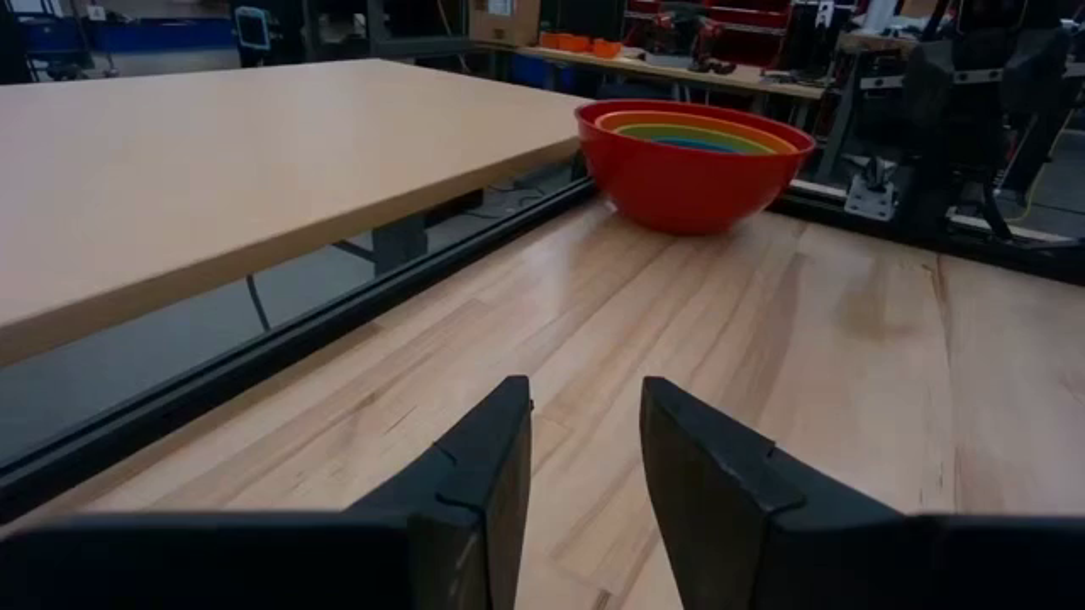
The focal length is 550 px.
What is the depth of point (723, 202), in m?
0.547
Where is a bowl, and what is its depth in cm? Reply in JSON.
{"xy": [684, 187], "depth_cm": 53.9}
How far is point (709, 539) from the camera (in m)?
0.076
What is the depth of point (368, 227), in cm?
52.2
